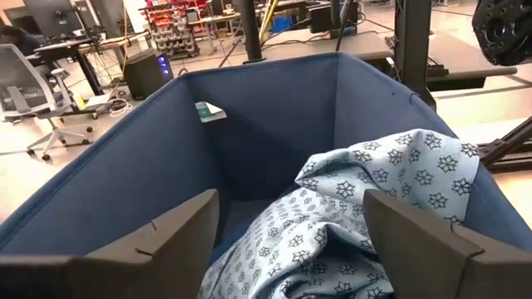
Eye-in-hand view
Relative to the end effector, the light-blue patterned cloth near x=382, y=175 falls on the right.
In the gripper's forward direction, the gap from the tips to the light-blue patterned cloth near x=382, y=175 measures 36 mm.
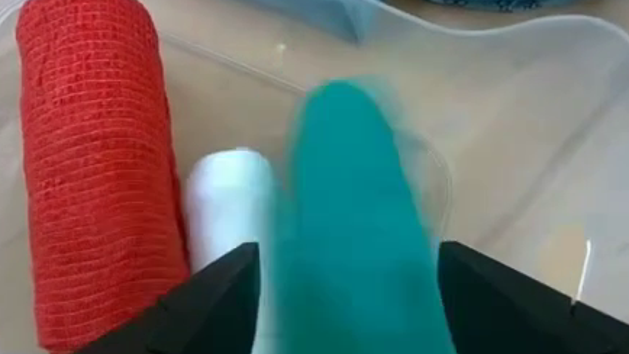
Relative to the end effector, the smaller roll near x=222, y=208 falls on the left.
In the gripper's forward direction, the gap from the tips to the smaller roll near x=222, y=208 measures 22 mm.
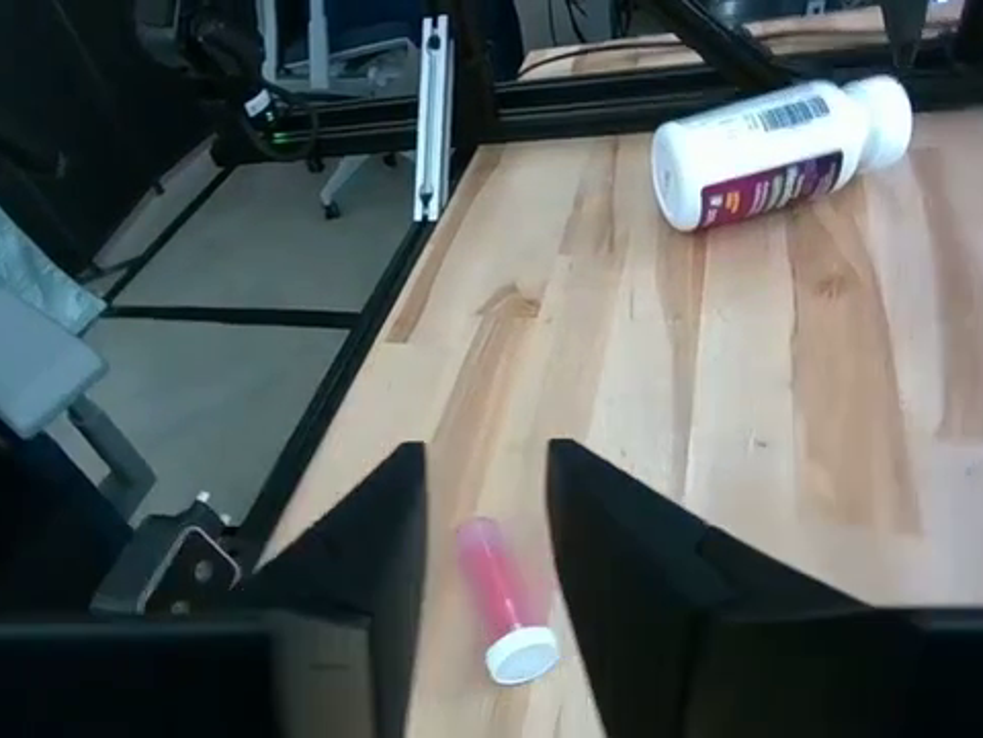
Relative to the end effector, the pink vial near x=500, y=603 falls on the right.
In the gripper's forward direction, the gap from the tips to the pink vial near x=500, y=603 measures 112 mm.
